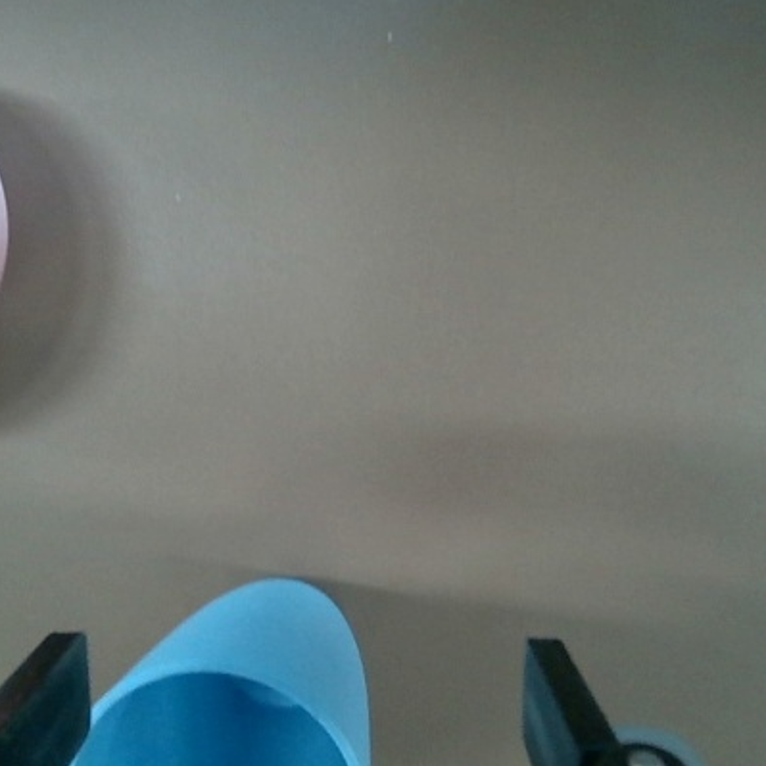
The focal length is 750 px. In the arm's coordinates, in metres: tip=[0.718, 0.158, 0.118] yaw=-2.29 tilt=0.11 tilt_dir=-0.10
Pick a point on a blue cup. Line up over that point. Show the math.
Blue cup: at (231, 738)
Going straight down, the gripper lands at: (351, 534)
Offset right in the picture ≈ -0.044 m
Offset up in the picture ≈ -0.070 m
Picture right, in the arm's axes = (cos(yaw), sin(yaw)) = (cos(-2.29), sin(-2.29)) = (-0.659, -0.752)
Picture up, in the arm's axes = (-sin(yaw), cos(yaw)) = (0.752, -0.659)
Move = offset right · picture right + offset up · picture up = -0.044 · (-0.659, -0.752) + (-0.070) · (0.752, -0.659) = (-0.024, 0.079) m
New position = tip + move = (0.718, 0.158) + (-0.024, 0.079) = (0.694, 0.237) m
Distance to move = √((-0.024)² + 0.079²) = 0.083 m
Lined up before the move (within 0.02 m)? 0.083 ≥ 0.02, so no
